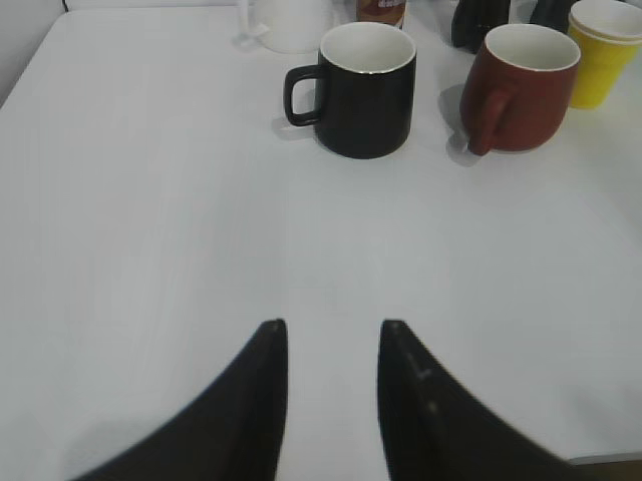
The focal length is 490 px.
Please estimate how far the surface at (221, 390) lies from the surface at (439, 263). Roughly is fine.
approximately 0.29 meters
Locate a black cup and estimate the distance from the camera (m).
(363, 89), 0.39 meters
